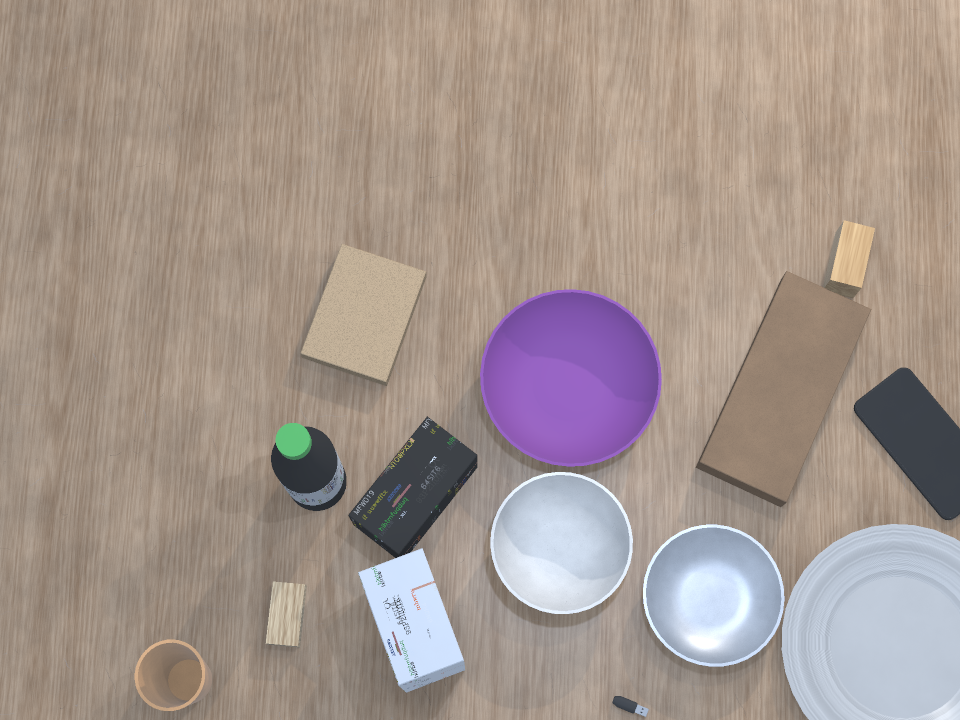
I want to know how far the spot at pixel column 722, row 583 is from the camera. 5.5ft
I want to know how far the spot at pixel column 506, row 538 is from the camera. 5.5ft
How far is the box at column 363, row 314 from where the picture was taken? 5.6ft
